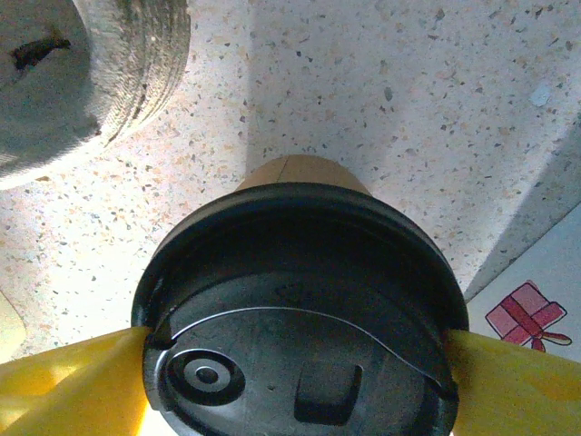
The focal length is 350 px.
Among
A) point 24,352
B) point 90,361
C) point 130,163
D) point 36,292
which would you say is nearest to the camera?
point 90,361

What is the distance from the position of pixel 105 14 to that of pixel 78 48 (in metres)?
0.053

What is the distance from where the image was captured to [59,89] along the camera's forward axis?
0.313 feet

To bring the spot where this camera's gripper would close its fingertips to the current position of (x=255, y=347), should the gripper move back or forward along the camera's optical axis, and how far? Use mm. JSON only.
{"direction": "back", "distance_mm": 17}

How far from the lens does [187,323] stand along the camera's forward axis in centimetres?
7.3

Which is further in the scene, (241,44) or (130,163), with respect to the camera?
(130,163)

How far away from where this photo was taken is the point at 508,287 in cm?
17.9

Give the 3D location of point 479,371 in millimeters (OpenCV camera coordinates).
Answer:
(39, 32, 72)

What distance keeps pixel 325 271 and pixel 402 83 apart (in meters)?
0.112

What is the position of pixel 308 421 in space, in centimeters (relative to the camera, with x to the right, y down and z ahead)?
(0.4, 5.0, 8.6)

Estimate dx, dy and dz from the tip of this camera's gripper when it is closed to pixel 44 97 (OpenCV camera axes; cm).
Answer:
(-6.8, -6.7, 0.2)

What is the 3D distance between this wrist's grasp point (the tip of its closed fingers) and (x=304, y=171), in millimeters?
61

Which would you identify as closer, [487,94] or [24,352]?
[487,94]

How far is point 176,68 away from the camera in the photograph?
4.16 inches

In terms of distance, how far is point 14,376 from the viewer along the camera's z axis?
6.7 centimetres

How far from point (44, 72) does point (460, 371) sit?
13.8cm

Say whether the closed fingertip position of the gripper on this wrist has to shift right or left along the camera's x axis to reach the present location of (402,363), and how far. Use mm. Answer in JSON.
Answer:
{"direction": "right", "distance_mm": 23}

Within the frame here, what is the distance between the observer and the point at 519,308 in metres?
0.169

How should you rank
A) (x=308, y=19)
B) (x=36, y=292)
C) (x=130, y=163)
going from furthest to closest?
(x=36, y=292), (x=130, y=163), (x=308, y=19)

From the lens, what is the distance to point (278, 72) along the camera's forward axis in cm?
14.9

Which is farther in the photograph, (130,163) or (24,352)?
(24,352)

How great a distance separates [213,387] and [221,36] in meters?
0.130

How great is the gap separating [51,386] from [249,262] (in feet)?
0.163

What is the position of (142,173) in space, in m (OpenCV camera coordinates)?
(-0.072, -0.022, 0.172)

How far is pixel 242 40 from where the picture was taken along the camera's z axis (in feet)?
0.474

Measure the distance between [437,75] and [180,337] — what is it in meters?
0.139

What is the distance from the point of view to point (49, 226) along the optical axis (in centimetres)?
18.8
